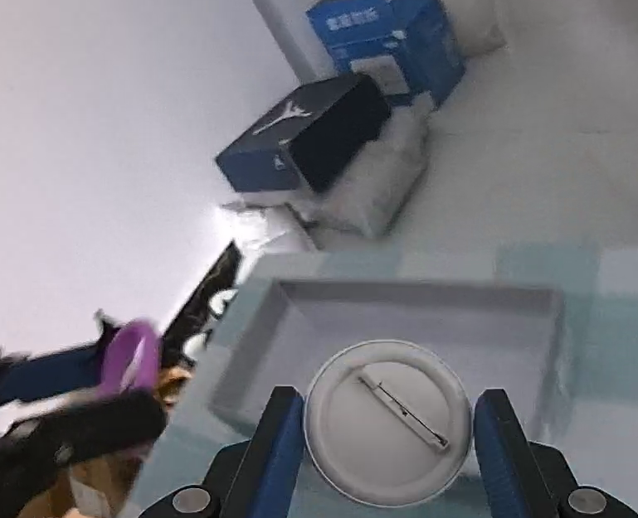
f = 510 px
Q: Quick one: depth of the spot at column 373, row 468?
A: 11.2 centimeters
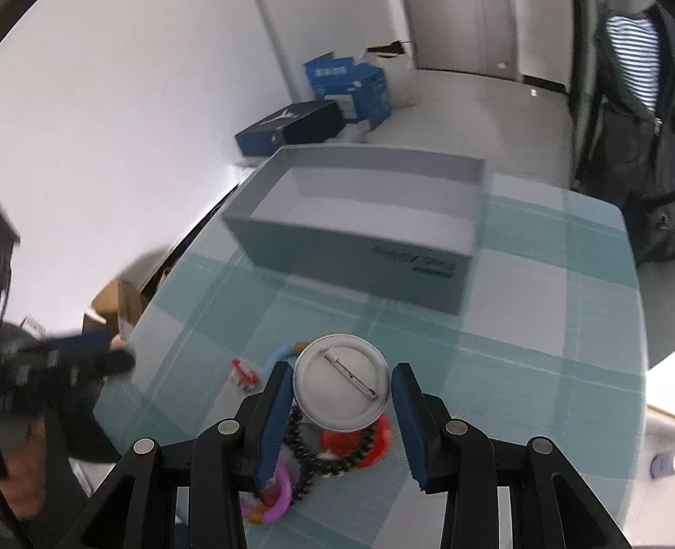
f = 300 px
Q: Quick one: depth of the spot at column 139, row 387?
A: 20.6 centimeters
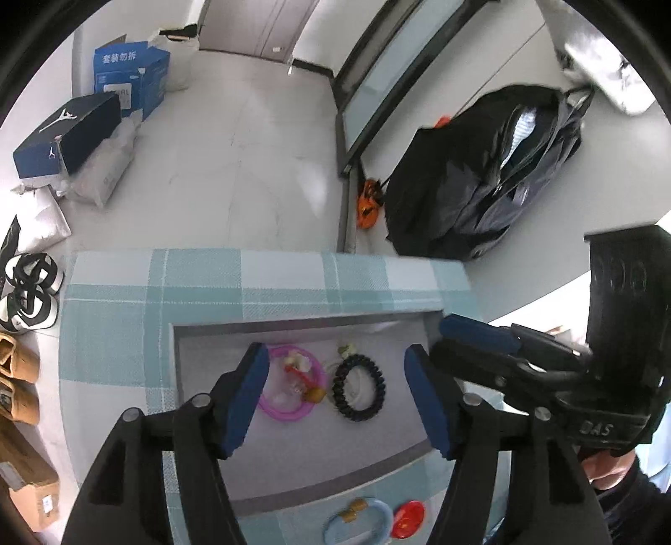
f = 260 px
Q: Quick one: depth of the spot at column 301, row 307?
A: 20.2 centimeters
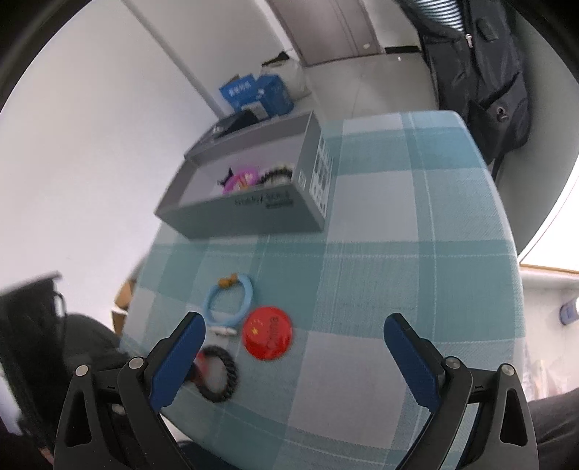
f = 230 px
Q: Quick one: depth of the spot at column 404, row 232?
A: 15.4 centimeters
